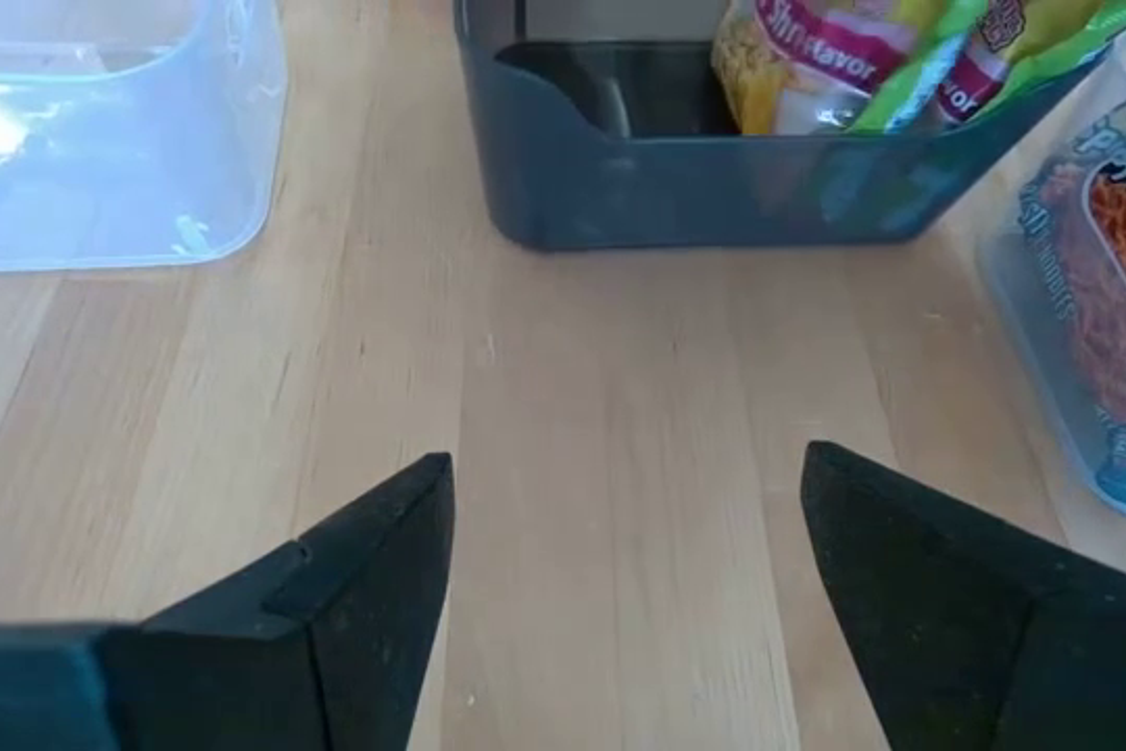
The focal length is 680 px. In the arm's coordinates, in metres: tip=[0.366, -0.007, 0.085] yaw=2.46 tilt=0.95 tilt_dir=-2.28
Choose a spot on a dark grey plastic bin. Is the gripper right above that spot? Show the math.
Dark grey plastic bin: at (622, 167)
Where the gripper would land: (576, 625)
Error right in the picture ≈ 0.013 m
Error up in the picture ≈ 0.129 m
Picture right, in the arm's axes = (cos(yaw), sin(yaw)) = (cos(2.46), sin(2.46)) = (-0.777, 0.630)
Picture up, in the arm's axes = (-sin(yaw), cos(yaw)) = (-0.630, -0.777)
Move = error right × picture right + error up × picture up = 0.013 × (-0.777, 0.630) + 0.129 × (-0.630, -0.777) = (-0.091, -0.092) m
New position = tip + move = (0.366, -0.007) + (-0.091, -0.092) = (0.275, -0.099) m
Length of the move = √((-0.091)² + (-0.092)²) = 0.129 m
Lined up (within 0.02 m)? 0.129 ≥ 0.02, so no
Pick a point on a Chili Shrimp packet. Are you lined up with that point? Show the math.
Chili Shrimp packet: at (1108, 278)
Where the gripper would land: (576, 625)
Error right in the picture ≈ 0.161 m
Error up in the picture ≈ 0.095 m
Picture right, in the arm's axes = (cos(yaw), sin(yaw)) = (cos(2.46), sin(2.46)) = (-0.777, 0.630)
Picture up, in the arm's axes = (-sin(yaw), cos(yaw)) = (-0.630, -0.777)
Move = error right × picture right + error up × picture up = 0.161 × (-0.777, 0.630) + 0.095 × (-0.630, -0.777) = (-0.185, 0.028) m
New position = tip + move = (0.366, -0.007) + (-0.185, 0.028) = (0.181, 0.021) m
Length of the move = √((-0.185)² + 0.028²) = 0.187 m
Lined up (within 0.02 m)? 0.187 ≥ 0.02, so no
